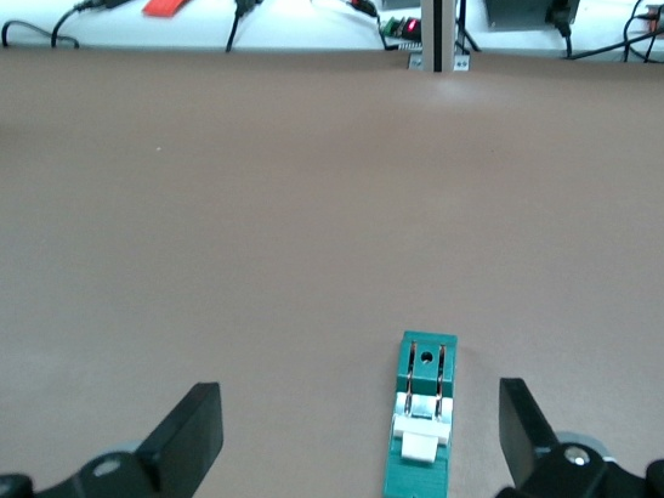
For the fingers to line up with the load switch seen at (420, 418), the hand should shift 3.0 centimeters to the right.
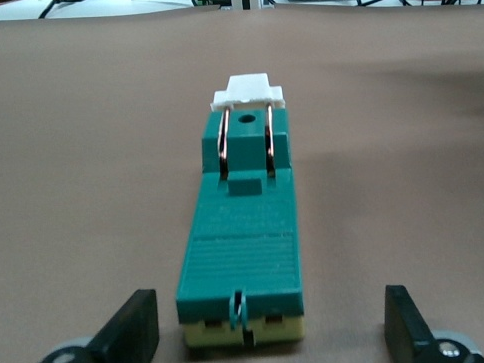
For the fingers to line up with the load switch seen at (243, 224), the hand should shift 1.0 centimeters to the left.
